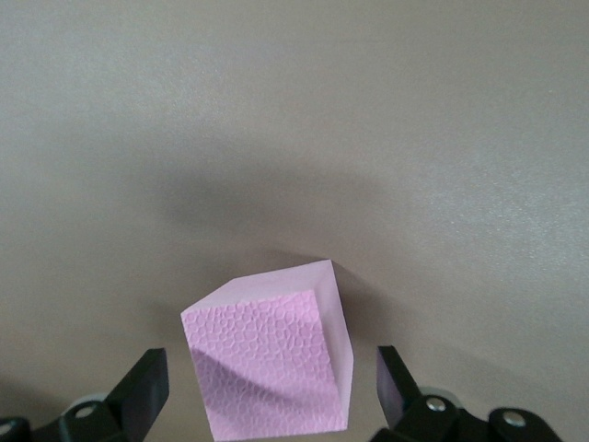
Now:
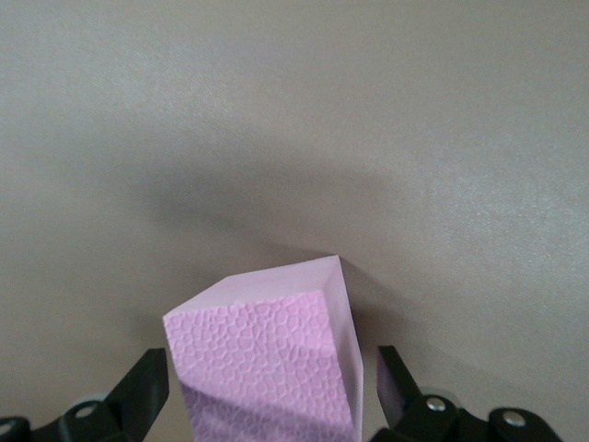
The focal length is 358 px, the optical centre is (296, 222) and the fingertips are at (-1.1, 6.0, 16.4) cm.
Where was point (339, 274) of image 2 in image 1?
[331, 276]
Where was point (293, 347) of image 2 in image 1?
[290, 338]
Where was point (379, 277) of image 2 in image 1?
[367, 278]
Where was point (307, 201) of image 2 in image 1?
[304, 209]
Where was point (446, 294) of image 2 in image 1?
[425, 292]
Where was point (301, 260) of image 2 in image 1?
[298, 264]
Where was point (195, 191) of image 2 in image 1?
[202, 199]
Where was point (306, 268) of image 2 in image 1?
[301, 271]
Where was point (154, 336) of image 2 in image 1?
[168, 328]
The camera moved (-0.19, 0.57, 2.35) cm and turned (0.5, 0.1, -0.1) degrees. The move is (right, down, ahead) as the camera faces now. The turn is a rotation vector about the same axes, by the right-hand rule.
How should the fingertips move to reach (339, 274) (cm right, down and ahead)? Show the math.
In image 1: (331, 276)
Lens distortion: small
Without the rotation = (331, 276) rotated by (-0.5, -0.1, 0.1) degrees = (330, 279)
Disparity in x = 330 - 339 = -9 px, too small to triangulate
Estimated depth ≈ 16.1 cm
Right of the camera = (x - centre x) × depth / focal length = (339 - 296) × 16.1 / 358 = 1.9 cm
Down from the camera = (y - centre y) × depth / focal length = (274 - 222) × 16.1 / 358 = 2.3 cm
From the fingertips = (right, down, depth) - fingertips = (1.9, 2.3, 16.1) - (-1.1, 6.0, 16.4) = (3.0, -3.7, -0.3) cm
If I closed now, would that point be between the fingertips? no
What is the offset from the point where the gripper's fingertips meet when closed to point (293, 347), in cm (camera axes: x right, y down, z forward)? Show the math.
In image 1: (290, 338)
Lens distortion: small
Without the rotation = (290, 338) rotated by (-0.5, -0.1, 0.1) degrees = (289, 341)
Disparity in y = 341 - 347 = -6 px, too small to triangulate
Estimated depth ≈ 11.7 cm
Right of the camera = (x - centre x) × depth / focal length = (293 - 296) × 11.7 / 358 = -0.1 cm
Down from the camera = (y - centre y) × depth / focal length = (347 - 222) × 11.7 / 358 = 4.1 cm
From the fingertips = (right, down, depth) - fingertips = (-0.1, 4.1, 11.7) - (-1.1, 6.0, 16.4) = (1.0, -1.9, -4.7) cm
If I closed now, would that point be between the fingertips? no
